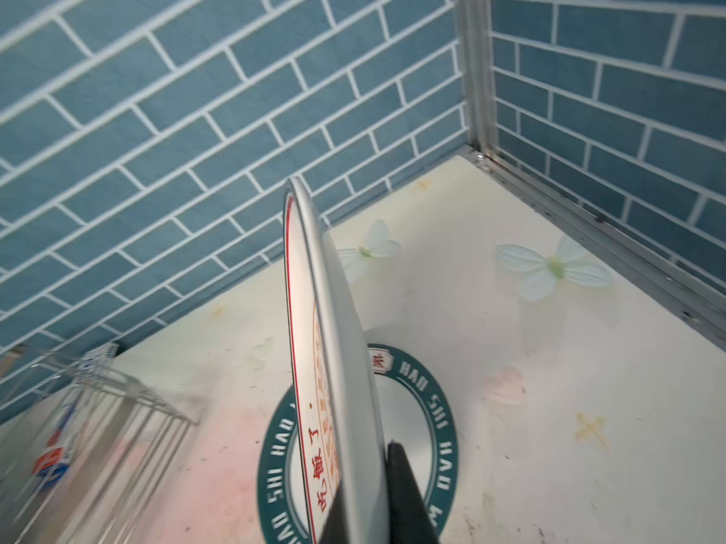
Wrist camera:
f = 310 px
The camera is separated from the point at (420, 375) by 267 millimetres.
The depth of the point at (70, 41) is 326 millimetres.
The estimated depth of the point at (538, 203) from the camera is 419 millimetres.
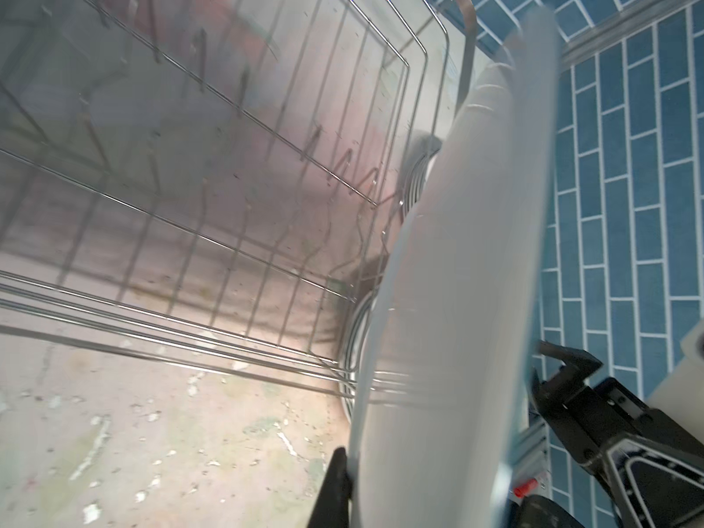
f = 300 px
The camera is separated from the point at (196, 116) by 268 millimetres.
The depth of the point at (68, 431) is 199 millimetres.
The estimated depth of the point at (352, 483) from the camera is 70 millimetres.
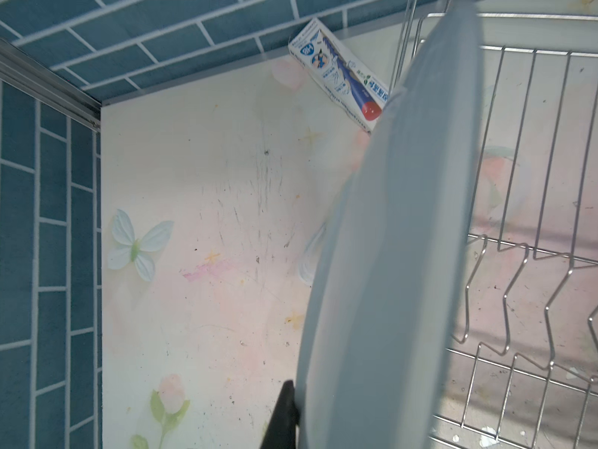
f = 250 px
The camera is separated from the point at (122, 326) by 355 millimetres.
The depth of the point at (517, 356) is 242 millimetres.
The estimated depth of the point at (284, 365) from the camera is 294 millimetres.
